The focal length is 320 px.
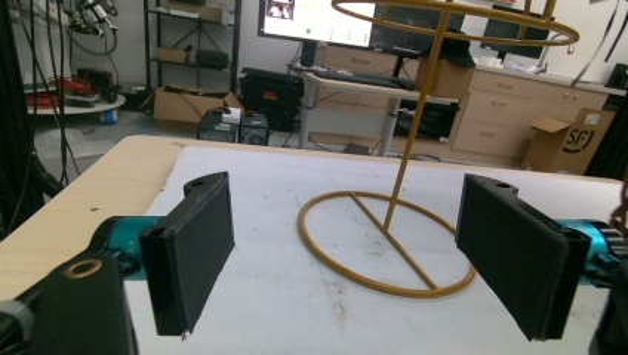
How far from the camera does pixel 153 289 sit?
6.6 cm

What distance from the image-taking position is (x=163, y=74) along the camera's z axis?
3069mm

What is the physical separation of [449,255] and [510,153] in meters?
3.32

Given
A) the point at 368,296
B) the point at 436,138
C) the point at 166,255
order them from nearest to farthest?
1. the point at 166,255
2. the point at 368,296
3. the point at 436,138

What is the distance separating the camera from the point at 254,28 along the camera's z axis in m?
3.01

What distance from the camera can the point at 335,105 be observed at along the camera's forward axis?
278.4 centimetres

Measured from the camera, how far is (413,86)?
1.78 metres

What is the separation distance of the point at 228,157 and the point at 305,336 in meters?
0.29

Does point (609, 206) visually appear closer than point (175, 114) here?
Yes

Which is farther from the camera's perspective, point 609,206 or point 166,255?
point 609,206

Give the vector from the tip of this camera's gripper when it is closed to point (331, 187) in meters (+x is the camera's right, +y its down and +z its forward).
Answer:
(0.010, 0.004, 0.274)

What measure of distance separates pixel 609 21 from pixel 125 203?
400.0 centimetres

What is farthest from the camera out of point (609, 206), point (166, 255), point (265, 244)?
point (609, 206)

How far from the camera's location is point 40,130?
2119mm

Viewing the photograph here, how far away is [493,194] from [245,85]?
2.90 meters

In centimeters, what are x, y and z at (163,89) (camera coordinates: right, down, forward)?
(-119.8, -70.2, 254.5)

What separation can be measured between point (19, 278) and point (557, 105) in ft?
12.02

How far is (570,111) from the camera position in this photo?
9.507 ft

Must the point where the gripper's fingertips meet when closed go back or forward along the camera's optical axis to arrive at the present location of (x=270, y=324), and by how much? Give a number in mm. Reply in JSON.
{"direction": "forward", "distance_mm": 76}

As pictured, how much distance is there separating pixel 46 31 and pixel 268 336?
2948mm

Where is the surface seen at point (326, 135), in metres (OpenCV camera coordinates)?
(0.110, -0.380, 2.890)

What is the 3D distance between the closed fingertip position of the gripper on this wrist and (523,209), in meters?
0.05

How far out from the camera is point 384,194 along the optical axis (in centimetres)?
39.1

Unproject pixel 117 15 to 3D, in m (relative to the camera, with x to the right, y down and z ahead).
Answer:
(-1.715, -1.417, 2.781)

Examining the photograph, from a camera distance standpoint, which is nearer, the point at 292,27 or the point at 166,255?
the point at 166,255

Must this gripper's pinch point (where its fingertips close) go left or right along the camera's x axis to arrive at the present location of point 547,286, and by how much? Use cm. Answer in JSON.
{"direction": "right", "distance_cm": 4.2}

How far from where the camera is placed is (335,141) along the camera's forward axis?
115.02 inches
